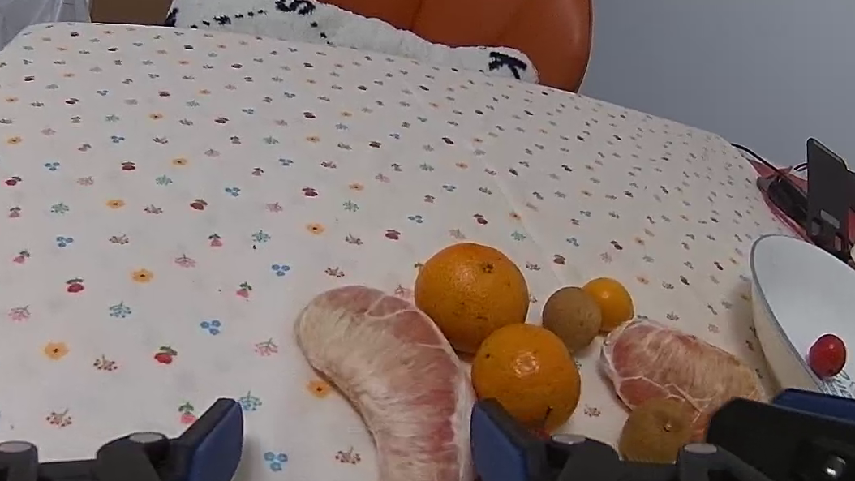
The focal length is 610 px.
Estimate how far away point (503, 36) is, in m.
0.748
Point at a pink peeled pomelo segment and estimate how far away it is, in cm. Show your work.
Location: (363, 339)
Edges: (360, 415), (459, 361)
Size in the image = √((459 - 360)² + (415 - 361)²) = 113 px
Physical size ≈ 3.6 cm
Depth = focal length × physical size / size in the image = 610 × 3.6 / 113 = 19.4 cm
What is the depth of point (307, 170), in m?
0.307
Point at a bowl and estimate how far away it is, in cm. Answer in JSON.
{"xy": [809, 294], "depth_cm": 31.7}
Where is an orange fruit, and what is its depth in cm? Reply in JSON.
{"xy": [521, 368], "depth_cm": 18.6}
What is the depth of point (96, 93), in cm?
32.4
